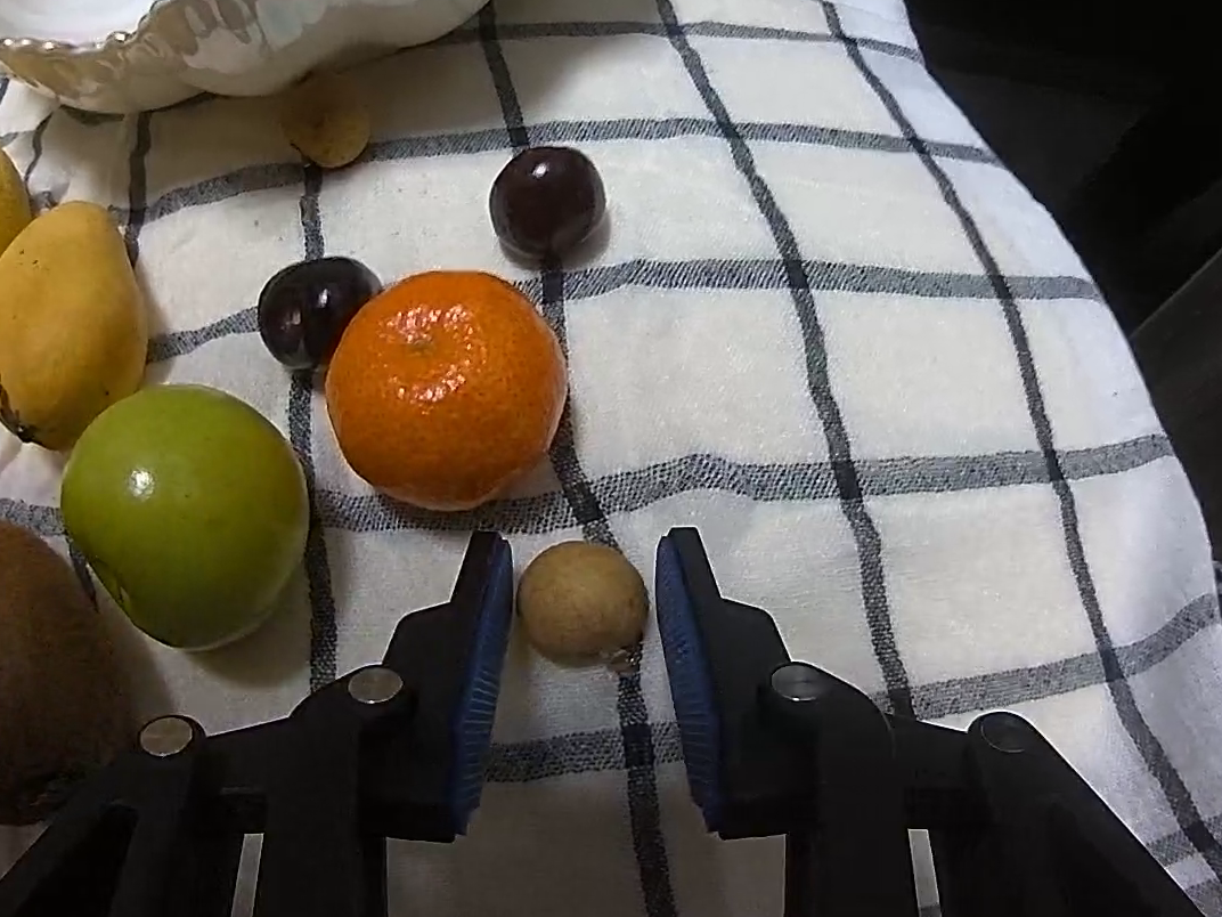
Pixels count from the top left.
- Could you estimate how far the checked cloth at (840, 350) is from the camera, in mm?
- 161 mm
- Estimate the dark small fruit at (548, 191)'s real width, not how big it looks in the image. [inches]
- 1.1 in
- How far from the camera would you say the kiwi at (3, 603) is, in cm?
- 8.9 cm
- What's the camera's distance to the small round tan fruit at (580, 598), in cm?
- 11.4 cm
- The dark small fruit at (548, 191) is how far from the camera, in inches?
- 6.2 in
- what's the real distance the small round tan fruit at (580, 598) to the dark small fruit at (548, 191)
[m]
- 0.090 m
